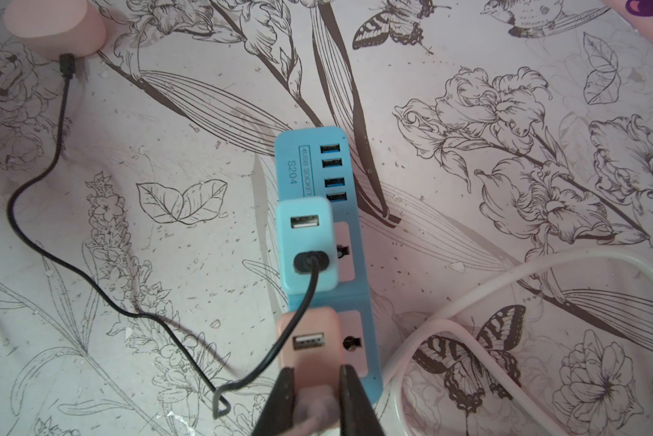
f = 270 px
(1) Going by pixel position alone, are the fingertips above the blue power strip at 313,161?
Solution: No.
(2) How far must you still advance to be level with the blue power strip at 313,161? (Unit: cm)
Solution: 11 centimeters.
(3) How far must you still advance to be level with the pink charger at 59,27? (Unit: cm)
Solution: 17 centimeters.
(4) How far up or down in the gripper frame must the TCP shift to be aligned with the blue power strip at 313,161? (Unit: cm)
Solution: 5 centimeters up.
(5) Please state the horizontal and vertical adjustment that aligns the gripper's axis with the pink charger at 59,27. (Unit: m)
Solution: 0.19 meters to the left, 0.13 meters up.
